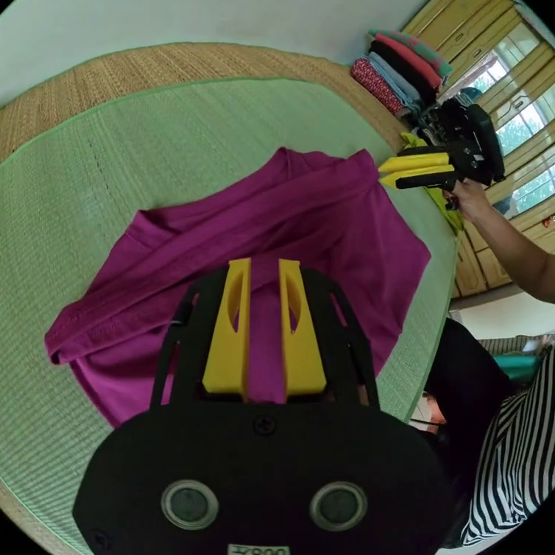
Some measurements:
pixel [189, 122] z distance from camera	0.26 m
measured depth of pixel [393, 138]	0.62 m
spatial distance pixel [425, 351] to pixel [393, 138]	0.76 m
pixel [425, 351] camera distance	0.32 m
pixel [235, 85] distance from lens	0.33 m
far object pixel [193, 385] vs pixel [204, 133]	pixel [204, 133]
